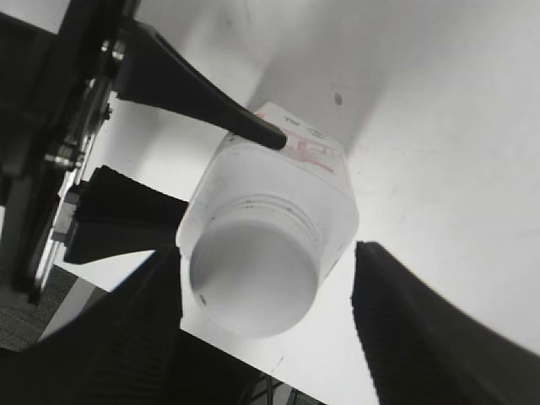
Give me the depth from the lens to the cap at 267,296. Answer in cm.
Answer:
12.2 cm, roughly.
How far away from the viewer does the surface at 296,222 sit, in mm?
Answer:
The camera is 126 mm from the surface at 296,222.
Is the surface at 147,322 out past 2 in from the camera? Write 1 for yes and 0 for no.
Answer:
1
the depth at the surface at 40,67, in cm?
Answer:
The depth is 12.9 cm.
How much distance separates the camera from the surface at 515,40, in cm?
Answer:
About 20.3 cm from the camera.
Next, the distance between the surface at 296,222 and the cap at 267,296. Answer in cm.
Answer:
Straight line: 2.4 cm.
